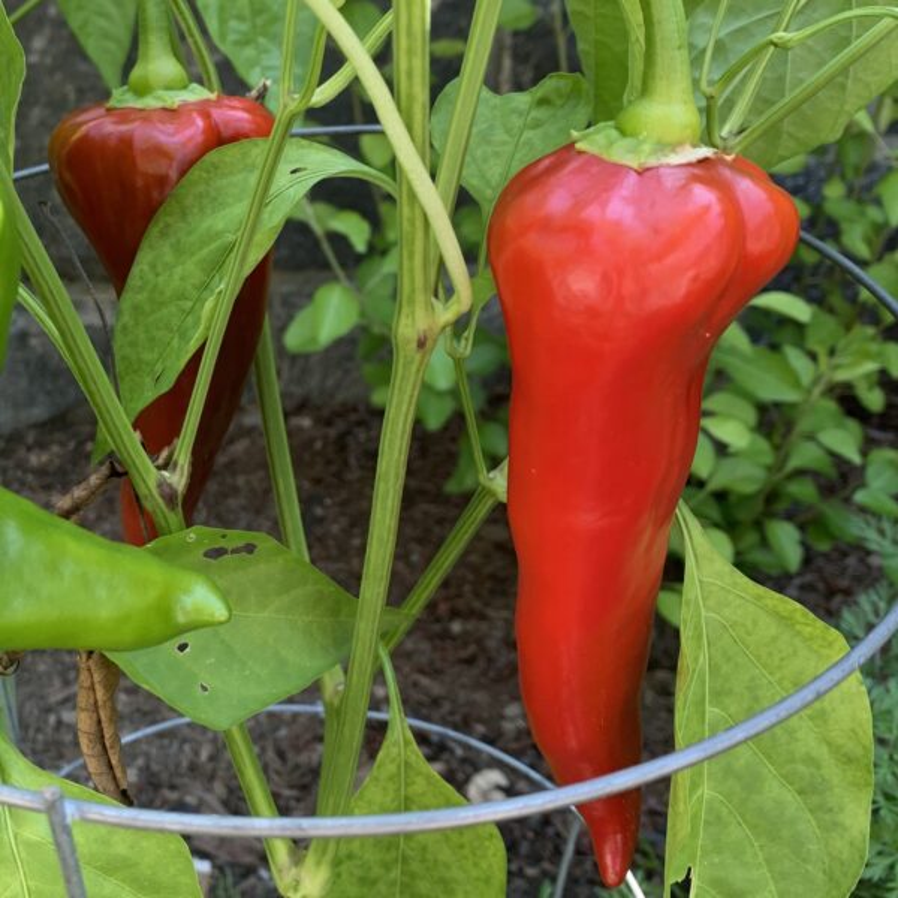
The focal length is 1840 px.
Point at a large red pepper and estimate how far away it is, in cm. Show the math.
Location: (609, 422)
Edge pixels: (603, 877), (639, 171)
Apparent size = √((639 - 603)² + (877 - 171)²) = 707 px
Actual size ≈ 15.3 cm
Distance from the camera = focal length × actual size / apparent size = 1840 × 15.3 / 707 = 39.8 cm
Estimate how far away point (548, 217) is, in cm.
37.6
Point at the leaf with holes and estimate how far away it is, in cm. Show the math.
Location: (779, 770)
Edge pixels: (686, 509), (790, 892)
Apparent size = √((790 - 686)² + (892 - 509)²) = 397 px
Actual size ≈ 9.1 cm
Distance from the camera = focal length × actual size / apparent size = 1840 × 9.1 / 397 = 42.2 cm
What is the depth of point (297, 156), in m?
0.436
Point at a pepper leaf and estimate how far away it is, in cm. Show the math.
Location: (202, 256)
Edge pixels: (95, 454), (295, 139)
Apparent size = √((295 - 95)² + (454 - 139)²) = 373 px
Actual size ≈ 8.6 cm
Distance from the camera = focal length × actual size / apparent size = 1840 × 8.6 / 373 = 42.4 cm
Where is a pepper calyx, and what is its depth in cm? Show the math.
Location: (636, 148)
Edge pixels: (572, 136), (717, 154)
Apparent size = √((717 - 572)² + (154 - 136)²) = 146 px
Actual size ≈ 3.0 cm
Distance from the camera = focal length × actual size / apparent size = 1840 × 3.0 / 146 = 37.8 cm
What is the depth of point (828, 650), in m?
0.424
